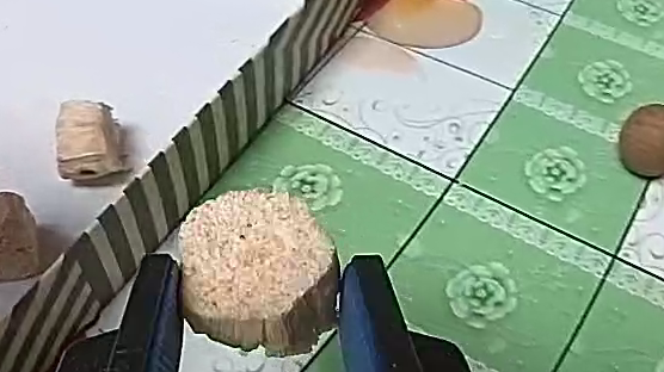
For a two-finger grasp, how wide is the beige cake-like chunk at x=257, y=255? Reply in plain English.
Answer:
I'd estimate 2.5 cm.
